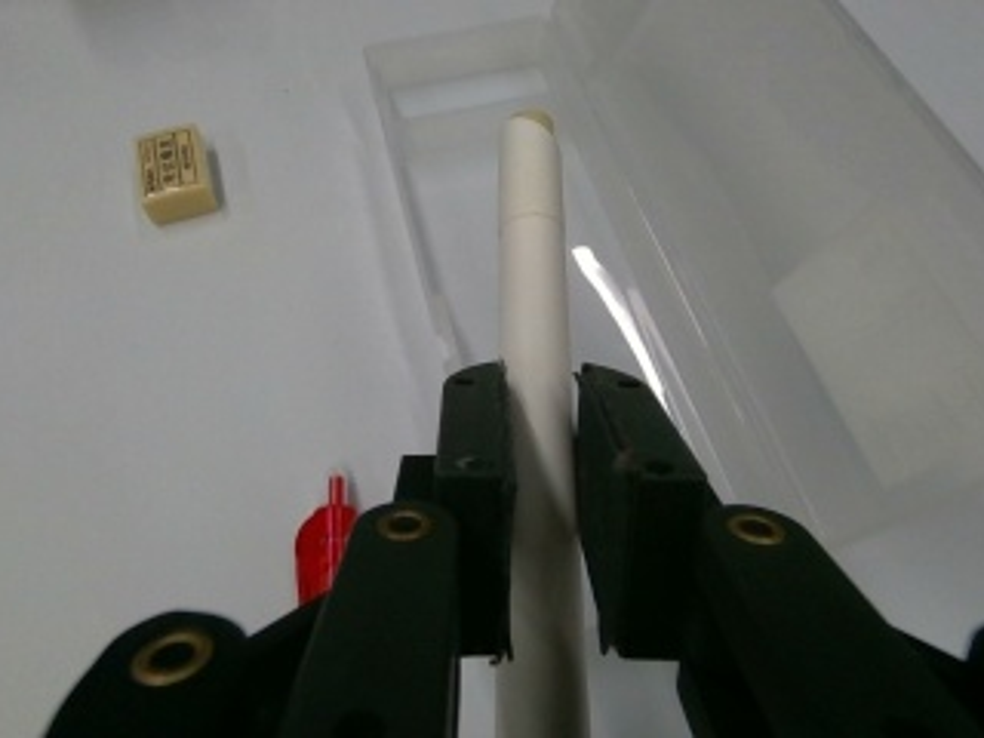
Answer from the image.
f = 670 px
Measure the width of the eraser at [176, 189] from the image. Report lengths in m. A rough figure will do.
0.02 m
